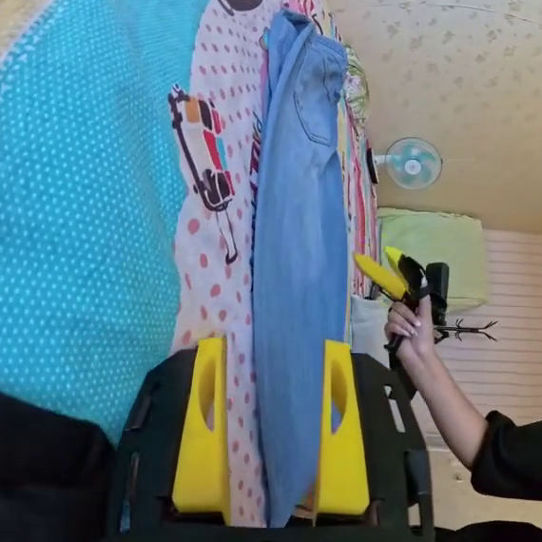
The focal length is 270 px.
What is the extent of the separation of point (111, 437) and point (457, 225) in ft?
9.795

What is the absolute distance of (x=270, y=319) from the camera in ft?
0.766

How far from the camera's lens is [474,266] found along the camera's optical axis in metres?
2.221

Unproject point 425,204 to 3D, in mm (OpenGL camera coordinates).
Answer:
(1450, 709, -2344)

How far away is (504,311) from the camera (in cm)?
216.1

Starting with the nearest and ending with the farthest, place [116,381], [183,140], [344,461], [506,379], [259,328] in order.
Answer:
[344,461], [116,381], [183,140], [259,328], [506,379]

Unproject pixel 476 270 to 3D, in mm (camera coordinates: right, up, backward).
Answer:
(2011, 132, -2211)

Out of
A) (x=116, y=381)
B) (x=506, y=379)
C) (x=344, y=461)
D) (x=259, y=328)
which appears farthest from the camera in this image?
(x=506, y=379)

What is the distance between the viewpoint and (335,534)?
0.036 m

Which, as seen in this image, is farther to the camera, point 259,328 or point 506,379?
point 506,379

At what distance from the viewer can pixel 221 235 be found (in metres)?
0.182

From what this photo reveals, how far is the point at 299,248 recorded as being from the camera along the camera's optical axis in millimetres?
307

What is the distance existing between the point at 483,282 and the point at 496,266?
0.372 m

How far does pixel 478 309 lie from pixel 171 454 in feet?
10.231

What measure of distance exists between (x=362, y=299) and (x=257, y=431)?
619 millimetres

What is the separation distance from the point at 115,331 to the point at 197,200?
9.4cm

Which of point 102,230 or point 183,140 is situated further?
point 183,140

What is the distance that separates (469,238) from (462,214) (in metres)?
0.253

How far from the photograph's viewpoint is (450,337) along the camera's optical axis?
2334mm

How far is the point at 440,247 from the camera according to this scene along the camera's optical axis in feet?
7.619

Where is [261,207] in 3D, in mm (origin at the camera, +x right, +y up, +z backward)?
(-9, 58, -246)

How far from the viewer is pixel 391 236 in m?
2.476

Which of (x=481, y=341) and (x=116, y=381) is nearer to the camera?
(x=116, y=381)
